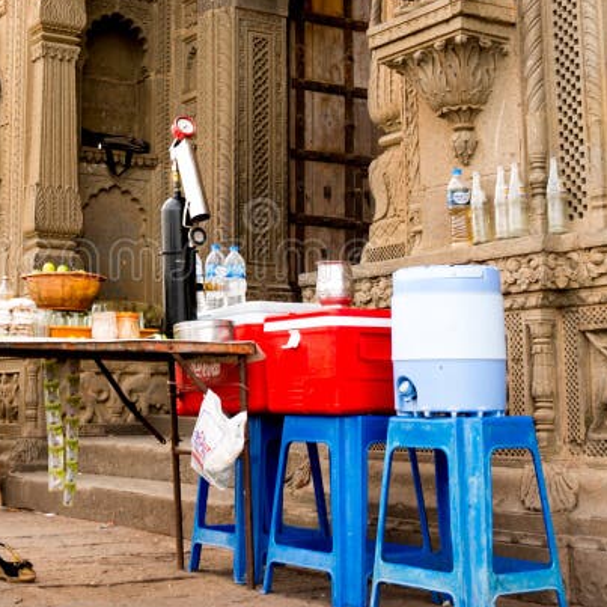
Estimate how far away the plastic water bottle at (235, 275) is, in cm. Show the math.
Opposite edges: (234, 245), (236, 304)
Actual size: about 27.9 cm
Size in the image = sqrt((236 - 234)^2 + (304 - 245)^2) = 59 px
Focal length: about 1190 px
Depth = focal length * actual size / size in the image = 1190 * 27.9 / 59 = 562.7 cm
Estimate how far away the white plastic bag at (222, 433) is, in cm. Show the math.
Opposite edges: (218, 396), (198, 475)
Actual size: about 31.8 cm
Size in the image = sqrt((218 - 198)^2 + (475 - 396)^2) = 81 px
Depth = focal length * actual size / size in the image = 1190 * 31.8 / 81 = 467.2 cm
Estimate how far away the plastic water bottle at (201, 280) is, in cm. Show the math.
Opposite edges: (200, 253), (202, 315)
Actual size: about 29.6 cm
Size in the image = sqrt((202 - 200)^2 + (315 - 253)^2) = 62 px
Depth = focal length * actual size / size in the image = 1190 * 29.6 / 62 = 568.1 cm
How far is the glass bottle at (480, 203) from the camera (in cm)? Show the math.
Opposite edges: (478, 172), (482, 242)
Actual size: about 31.1 cm
Size in the image = sqrt((482 - 478)^2 + (242 - 172)^2) = 70 px
Depth = focal length * actual size / size in the image = 1190 * 31.1 / 70 = 528.7 cm
